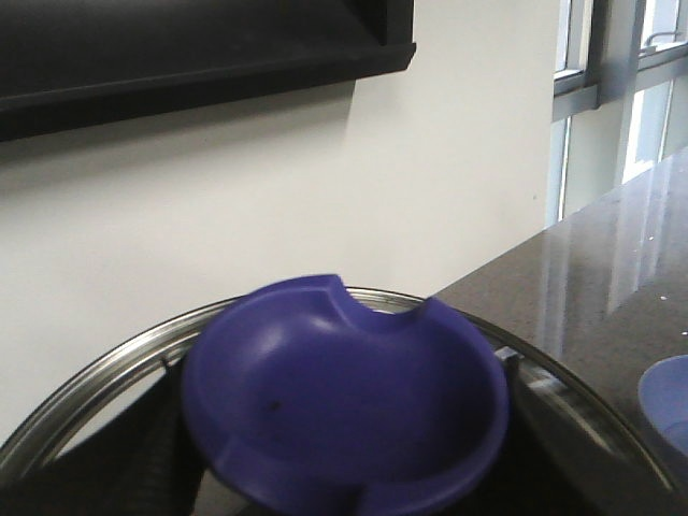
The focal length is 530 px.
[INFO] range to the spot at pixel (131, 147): 38cm
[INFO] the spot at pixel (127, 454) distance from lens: 8cm
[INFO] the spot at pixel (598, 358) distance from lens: 56cm
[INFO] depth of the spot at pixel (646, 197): 96cm
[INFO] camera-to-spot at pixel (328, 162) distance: 51cm
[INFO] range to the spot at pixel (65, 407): 15cm
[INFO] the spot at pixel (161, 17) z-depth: 34cm
